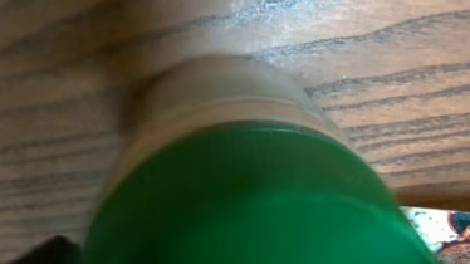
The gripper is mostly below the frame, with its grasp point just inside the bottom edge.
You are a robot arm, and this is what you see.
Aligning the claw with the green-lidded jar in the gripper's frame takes 0.004m to the right and 0.030m up.
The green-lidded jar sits 0.059m from the camera.
